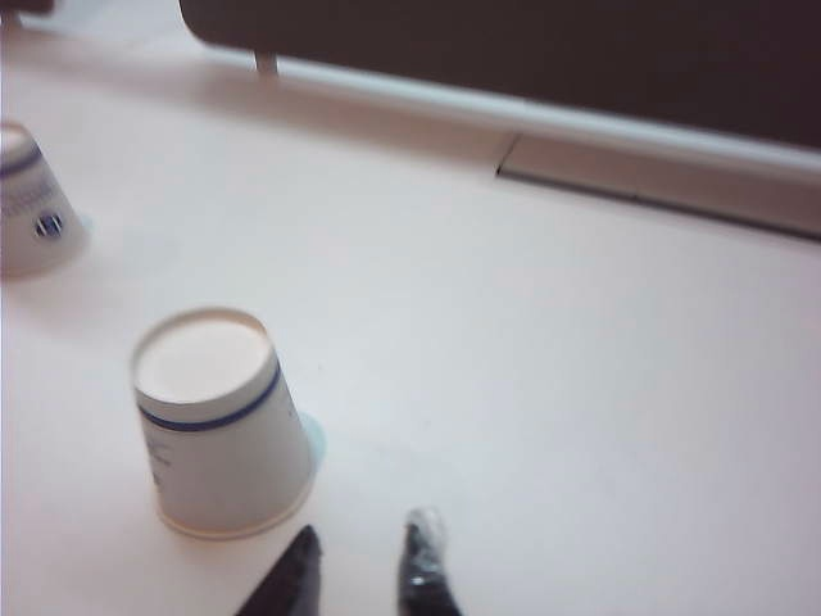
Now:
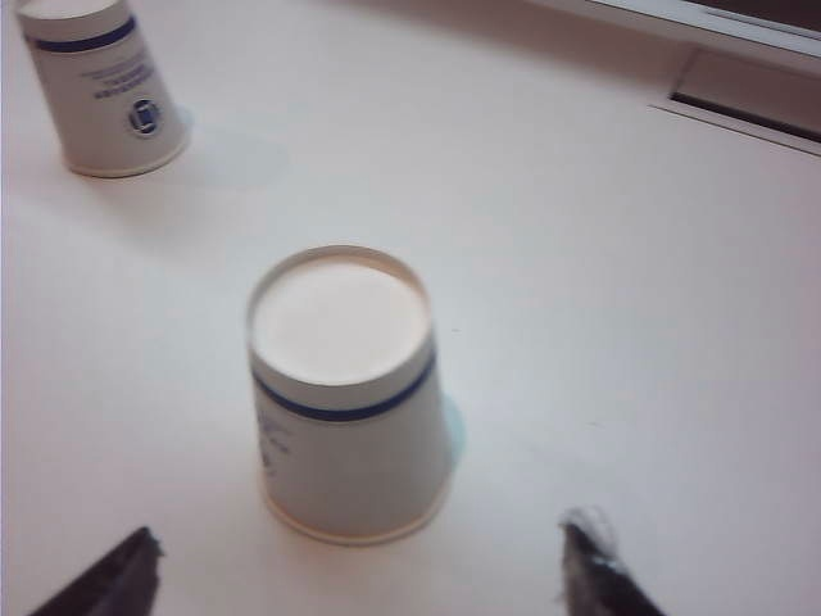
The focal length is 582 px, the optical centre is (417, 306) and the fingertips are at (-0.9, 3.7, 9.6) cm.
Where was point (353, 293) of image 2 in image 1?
[213, 339]
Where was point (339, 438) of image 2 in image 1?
[206, 445]
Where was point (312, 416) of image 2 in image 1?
[183, 430]
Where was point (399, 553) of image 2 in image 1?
[269, 540]
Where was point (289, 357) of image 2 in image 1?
[165, 388]
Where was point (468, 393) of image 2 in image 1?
[327, 415]
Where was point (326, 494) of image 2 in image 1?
[203, 495]
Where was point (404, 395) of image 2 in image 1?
[252, 407]
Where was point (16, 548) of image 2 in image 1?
out of view
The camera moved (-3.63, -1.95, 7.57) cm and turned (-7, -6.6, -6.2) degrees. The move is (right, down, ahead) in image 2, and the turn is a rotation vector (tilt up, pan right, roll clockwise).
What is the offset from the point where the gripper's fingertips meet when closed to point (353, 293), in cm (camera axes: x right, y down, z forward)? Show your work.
In image 1: (213, 339)
Lens distortion: small
With the camera's turn undone = (213, 339) rotated by (7, 6.6, 6.2) degrees = (287, 250)
Parallax in x = 287 − 353 = -66 px
Pixels from centre = 287 − 417 = -130 px
Depth = (focal length × move right − pixels from centre × move ahead) / parallax = (582 × (-3.63) − (-130) × 7.57) / (-66) = (-2112.66 − (-984.1)) / (-66) = -1128.56 / (-66) = 17.1 cm
Right of the camera = (x − centre x) × depth / focal length = (353 − 417) × 17.1 / 582 = -1.9 cm
Down from the camera = (y − centre y) × depth / focal length = (293 − 306) × 17.1 / 582 = -0.4 cm
Offset = (right, down, depth) − fingertips = (-1.9, -0.4, 17.1) − (-0.9, 3.7, 9.6) = (-1.0, -4.1, 7.5) cm
Between the fingers? no
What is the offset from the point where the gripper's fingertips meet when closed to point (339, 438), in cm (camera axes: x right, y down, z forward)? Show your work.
In image 1: (206, 445)
Lens distortion: small
With the camera's turn undone = (206, 445) rotated by (7, 6.6, 6.2) degrees = (273, 350)
Parallax in y = 350 − 438 = -88 px
Pixels from centre = 350 − 306 = 44 px
Depth = (focal length × move down − pixels from centre × move ahead) / parallax = (582 × (-1.95) − 44 × 7.57) / (-88) = (-1134.9 − 333.08) / (-88) = -1467.98 / (-88) = 16.7 cm
Right of the camera = (x − centre x) × depth / focal length = (339 − 417) × 16.7 / 582 = -2.2 cm
Down from the camera = (y − centre y) × depth / focal length = (438 − 306) × 16.7 / 582 = 3.8 cm
Offset = (right, down, depth) − fingertips = (-2.2, 3.8, 16.7) − (-0.9, 3.7, 9.6) = (-1.3, 0.1, 7.1) cm
Between the fingers? no
